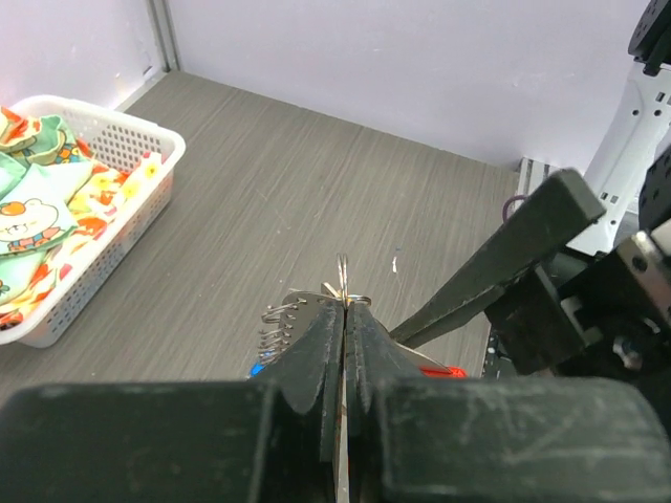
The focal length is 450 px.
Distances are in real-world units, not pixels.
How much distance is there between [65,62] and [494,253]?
2.582 feet

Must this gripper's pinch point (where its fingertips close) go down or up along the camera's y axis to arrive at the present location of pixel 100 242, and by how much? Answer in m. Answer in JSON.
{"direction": "up", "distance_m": 0.029}

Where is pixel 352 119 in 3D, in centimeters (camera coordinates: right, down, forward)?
(3.4, -25.2, 86.9)

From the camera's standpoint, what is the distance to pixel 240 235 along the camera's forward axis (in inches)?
26.54

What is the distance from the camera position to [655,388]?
15.2 centimetres

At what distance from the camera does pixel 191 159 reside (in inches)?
30.15

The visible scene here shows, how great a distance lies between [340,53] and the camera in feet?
2.59

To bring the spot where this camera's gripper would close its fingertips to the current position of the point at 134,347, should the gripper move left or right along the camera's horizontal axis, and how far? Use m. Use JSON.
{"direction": "left", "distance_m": 0.248}

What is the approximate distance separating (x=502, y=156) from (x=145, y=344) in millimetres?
661

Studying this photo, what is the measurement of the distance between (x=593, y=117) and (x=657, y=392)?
68.3 centimetres

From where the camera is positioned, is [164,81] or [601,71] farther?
[164,81]

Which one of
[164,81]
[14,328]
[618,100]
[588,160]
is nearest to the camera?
[14,328]

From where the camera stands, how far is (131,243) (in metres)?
0.63

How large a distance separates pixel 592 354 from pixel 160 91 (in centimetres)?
89.1

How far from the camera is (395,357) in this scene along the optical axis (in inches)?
3.69

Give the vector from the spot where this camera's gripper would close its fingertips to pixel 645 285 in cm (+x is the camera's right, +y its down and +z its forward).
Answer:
(11.0, -0.6, 1.0)

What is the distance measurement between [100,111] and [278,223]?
30.1cm

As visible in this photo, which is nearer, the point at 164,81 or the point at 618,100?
the point at 618,100

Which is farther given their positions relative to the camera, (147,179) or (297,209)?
(297,209)

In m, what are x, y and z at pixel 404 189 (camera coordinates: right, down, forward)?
(0.115, -0.104, 0.755)

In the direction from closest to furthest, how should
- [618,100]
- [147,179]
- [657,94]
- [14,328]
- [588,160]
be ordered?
[657,94], [14,328], [147,179], [618,100], [588,160]

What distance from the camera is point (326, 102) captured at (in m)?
0.87

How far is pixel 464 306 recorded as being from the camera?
7.21 inches

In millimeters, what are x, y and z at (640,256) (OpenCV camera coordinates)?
(110, 2, 159)

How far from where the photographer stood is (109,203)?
639 mm

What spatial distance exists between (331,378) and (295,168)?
2.310ft

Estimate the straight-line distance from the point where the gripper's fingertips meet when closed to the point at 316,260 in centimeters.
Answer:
50.8
